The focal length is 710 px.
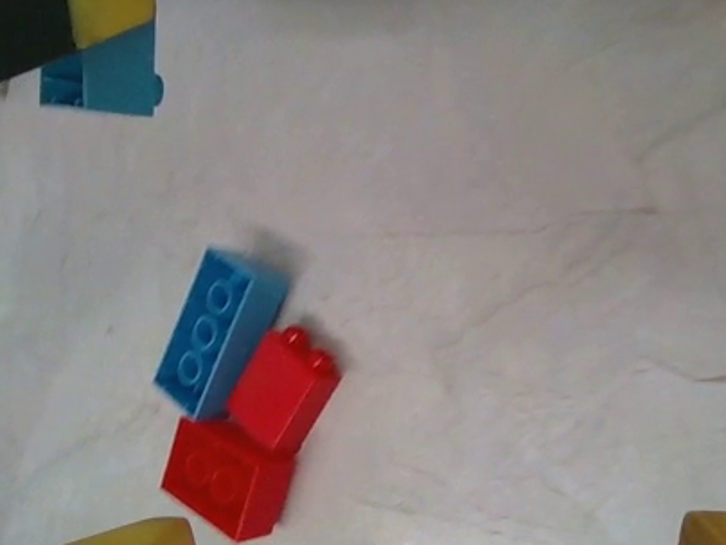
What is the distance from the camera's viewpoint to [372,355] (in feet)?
0.87

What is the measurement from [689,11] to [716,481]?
14.1 cm

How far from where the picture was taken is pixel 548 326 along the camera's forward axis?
22.5 centimetres

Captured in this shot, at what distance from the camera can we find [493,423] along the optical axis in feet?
0.76

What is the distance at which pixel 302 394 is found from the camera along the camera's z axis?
0.26 metres

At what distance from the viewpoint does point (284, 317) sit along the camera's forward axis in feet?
0.96

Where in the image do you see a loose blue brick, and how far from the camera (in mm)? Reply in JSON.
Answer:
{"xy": [220, 331], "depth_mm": 287}

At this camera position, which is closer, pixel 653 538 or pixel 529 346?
pixel 653 538

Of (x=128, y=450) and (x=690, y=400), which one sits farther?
(x=128, y=450)

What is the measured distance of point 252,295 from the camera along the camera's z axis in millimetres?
277

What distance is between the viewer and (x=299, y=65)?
309 millimetres

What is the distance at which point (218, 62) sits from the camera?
34.2cm

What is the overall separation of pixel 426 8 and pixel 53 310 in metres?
0.26

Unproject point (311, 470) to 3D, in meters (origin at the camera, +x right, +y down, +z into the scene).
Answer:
(-0.020, 0.077, 0.275)

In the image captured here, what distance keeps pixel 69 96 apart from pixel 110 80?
0.041ft

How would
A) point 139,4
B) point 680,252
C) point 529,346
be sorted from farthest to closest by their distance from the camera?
point 529,346, point 680,252, point 139,4

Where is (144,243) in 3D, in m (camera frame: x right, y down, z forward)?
(-0.106, -0.014, 0.357)

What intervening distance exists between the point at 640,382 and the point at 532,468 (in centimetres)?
4.5
